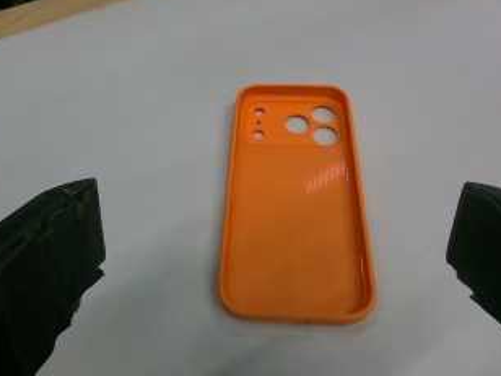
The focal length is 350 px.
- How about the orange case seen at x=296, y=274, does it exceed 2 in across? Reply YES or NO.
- YES
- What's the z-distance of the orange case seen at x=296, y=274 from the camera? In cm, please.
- 17.9 cm
